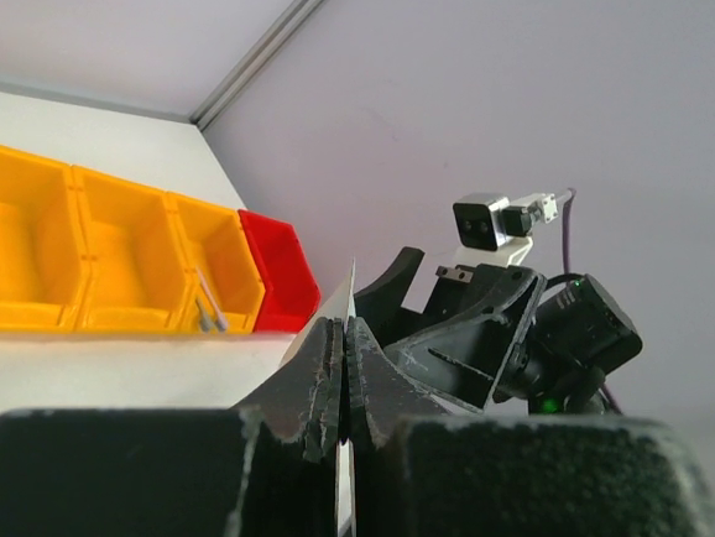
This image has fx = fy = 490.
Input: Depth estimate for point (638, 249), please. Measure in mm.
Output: 670 millimeters
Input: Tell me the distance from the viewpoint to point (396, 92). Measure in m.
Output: 0.79 meters
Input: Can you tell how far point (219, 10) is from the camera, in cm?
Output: 74 centimeters
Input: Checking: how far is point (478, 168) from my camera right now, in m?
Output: 0.75 meters
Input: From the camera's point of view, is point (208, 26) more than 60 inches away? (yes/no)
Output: no
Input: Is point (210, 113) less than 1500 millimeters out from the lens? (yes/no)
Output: yes
